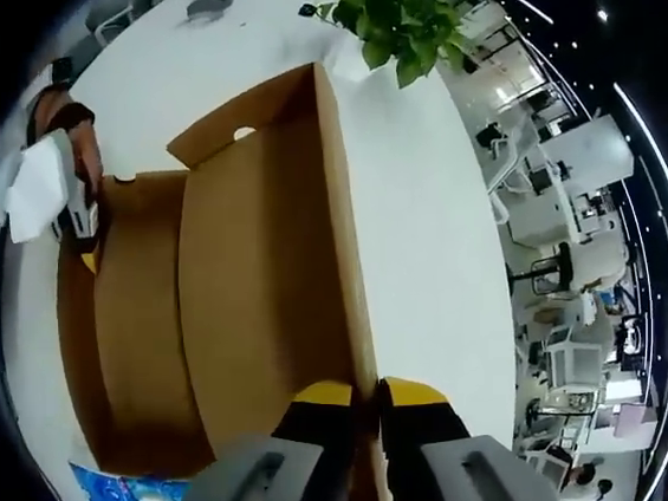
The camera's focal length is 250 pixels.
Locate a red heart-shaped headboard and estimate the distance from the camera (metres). I don't see a red heart-shaped headboard.
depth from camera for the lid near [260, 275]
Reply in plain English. Close to 0.15 m.
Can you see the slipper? No
